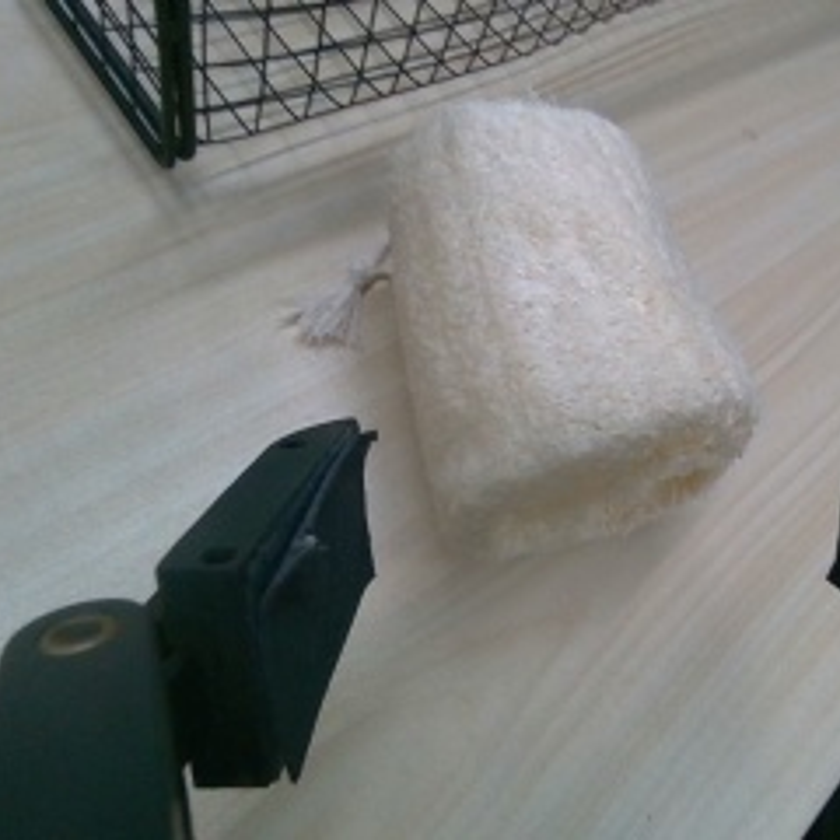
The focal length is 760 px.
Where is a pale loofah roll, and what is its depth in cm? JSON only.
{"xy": [579, 390], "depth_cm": 12.1}
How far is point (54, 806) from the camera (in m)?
0.048
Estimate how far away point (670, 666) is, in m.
0.173
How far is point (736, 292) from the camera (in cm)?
23.1
